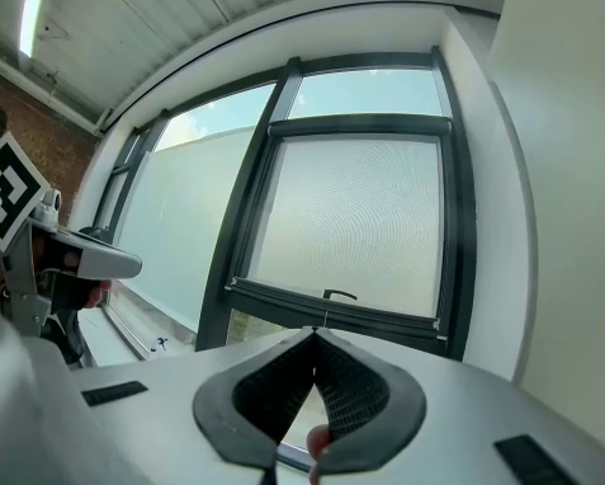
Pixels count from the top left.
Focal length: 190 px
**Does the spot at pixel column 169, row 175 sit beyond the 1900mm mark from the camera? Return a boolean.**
False

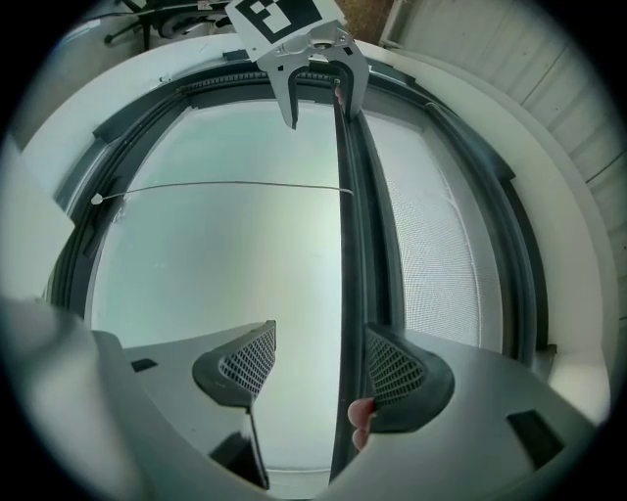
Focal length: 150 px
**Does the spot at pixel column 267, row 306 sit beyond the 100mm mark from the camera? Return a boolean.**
True

